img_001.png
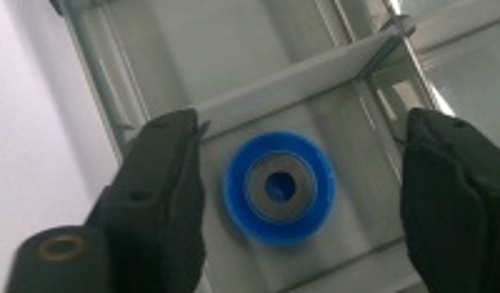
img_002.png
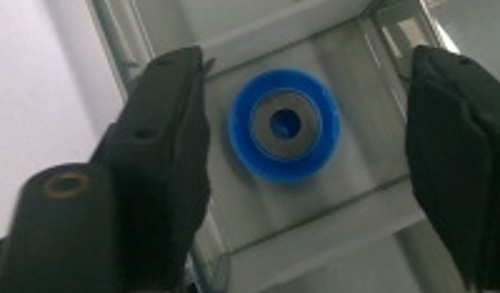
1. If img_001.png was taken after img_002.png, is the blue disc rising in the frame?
no
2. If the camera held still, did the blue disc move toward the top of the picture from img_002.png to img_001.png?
no
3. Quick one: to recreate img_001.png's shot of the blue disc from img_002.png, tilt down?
no
